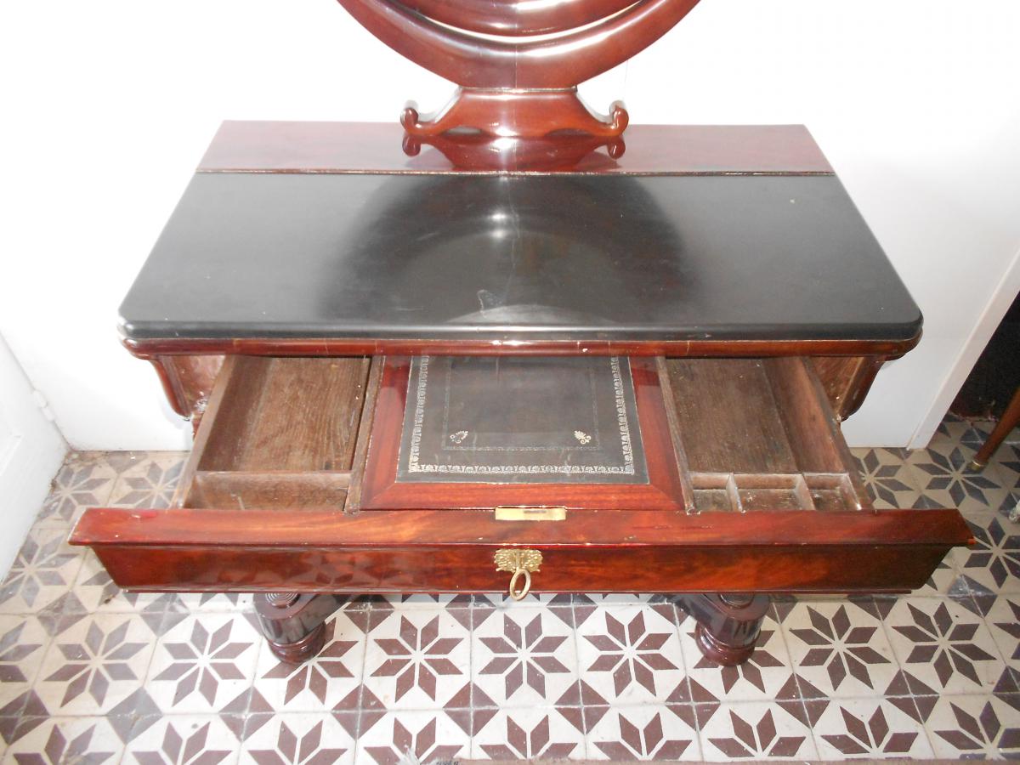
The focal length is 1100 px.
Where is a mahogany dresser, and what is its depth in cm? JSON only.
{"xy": [518, 373], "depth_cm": 134.4}
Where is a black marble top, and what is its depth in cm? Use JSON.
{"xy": [518, 258], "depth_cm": 128.3}
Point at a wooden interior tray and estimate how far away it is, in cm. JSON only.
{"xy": [522, 435], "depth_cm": 127.2}
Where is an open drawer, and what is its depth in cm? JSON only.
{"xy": [333, 540], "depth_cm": 116.0}
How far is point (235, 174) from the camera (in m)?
1.398
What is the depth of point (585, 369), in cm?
134.4
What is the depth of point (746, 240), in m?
1.316
